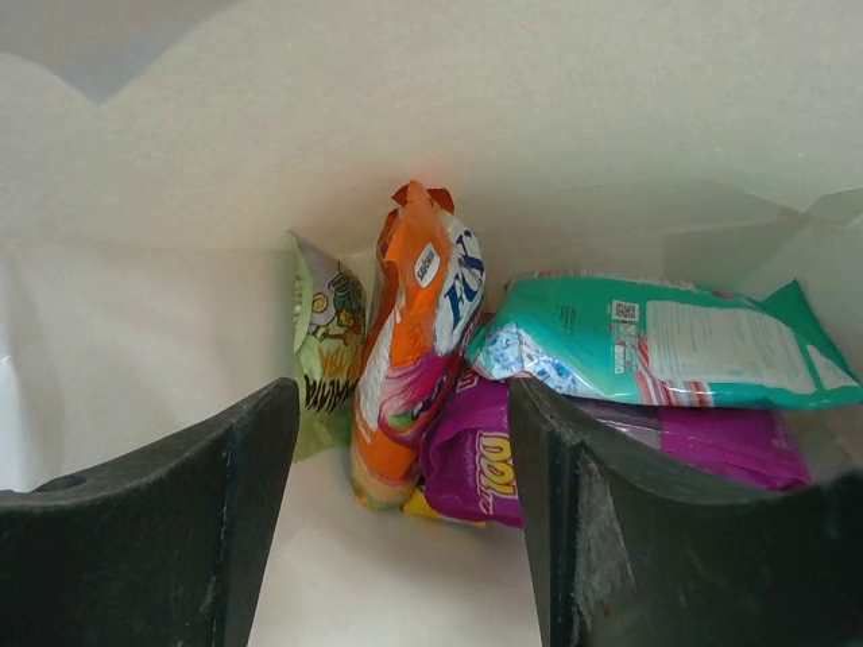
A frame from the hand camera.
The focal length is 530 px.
Input: If the photo were rotated a quarter turn clockwise, would the purple packet at (742, 445) end up nearer the bottom or top?
(A) top
(B) bottom
Output: (B) bottom
Input: After turning the image a quarter turn counterclockwise, would the purple packet at (742, 445) sit above or below the green packet at (328, 290)?
(A) above
(B) below
Output: (A) above
